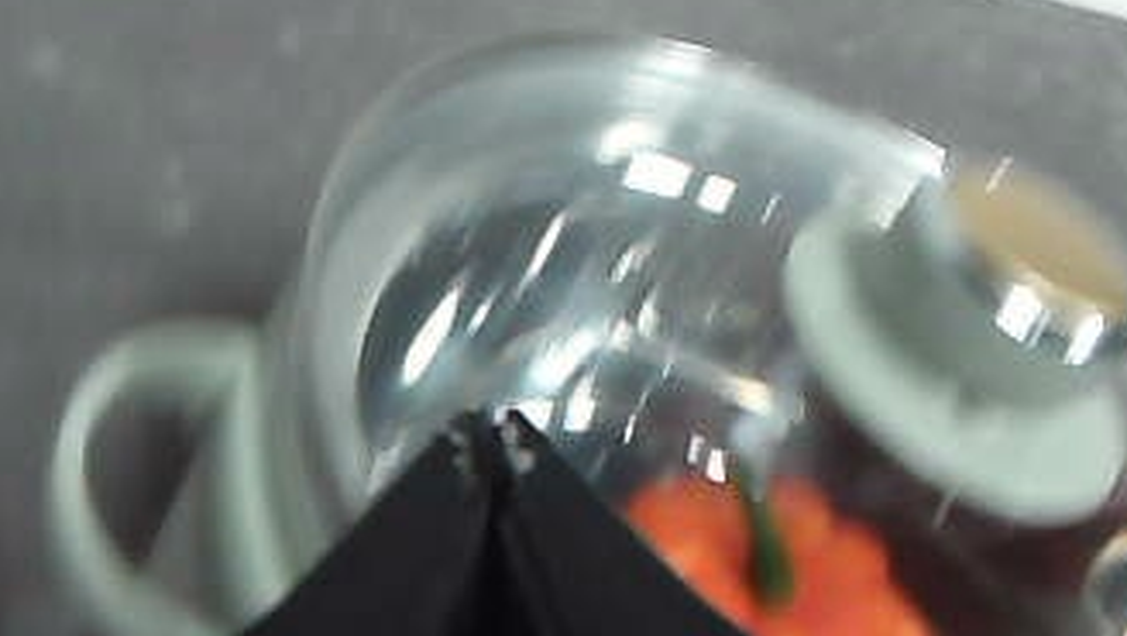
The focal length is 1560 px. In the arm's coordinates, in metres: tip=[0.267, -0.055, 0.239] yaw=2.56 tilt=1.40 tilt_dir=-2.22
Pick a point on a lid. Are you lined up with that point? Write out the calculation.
Lid: pixel (530, 228)
Going straight down, the gripper lands: below the image
Error right in the image ≈ 0.051 m
Error up in the image ≈ 0.208 m
Image right, in the arm's axes = (cos(yaw), sin(yaw)) = (cos(2.56), sin(2.56)) = (-0.836, 0.549)
Image up, in the arm's axes = (-sin(yaw), cos(yaw)) = (-0.549, -0.836)
Move = error right * image right + error up * image up = 0.051 * (-0.836, 0.549) + 0.208 * (-0.549, -0.836) = (-0.157, -0.146) m
Goal = tip + move = (0.267, -0.055) + (-0.157, -0.146) = (0.110, -0.201) m
Length of the move = sqrt((-0.157)^2 + (-0.146)^2) = 0.214 m
Lined up (within 0.02 m)? 0.214 >= 0.02, so no
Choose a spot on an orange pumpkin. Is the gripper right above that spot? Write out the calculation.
Orange pumpkin: pixel (809, 586)
Going straight down, the gripper lands: below the image
Error right in the image ≈ 0.120 m
Error up in the image ≈ 0.135 m
Image right, in the arm's axes = (cos(yaw), sin(yaw)) = (cos(2.56), sin(2.56)) = (-0.836, 0.549)
Image up, in the arm's axes = (-sin(yaw), cos(yaw)) = (-0.549, -0.836)
Move = error right * image right + error up * image up = 0.120 * (-0.836, 0.549) + 0.135 * (-0.549, -0.836) = (-0.174, -0.047) m
Goal = tip + move = (0.267, -0.055) + (-0.174, -0.047) = (0.093, -0.102) m
Length of the move = sqrt((-0.174)^2 + (-0.047)^2) = 0.180 m
Lined up (within 0.02 m)? 0.180 >= 0.02, so no
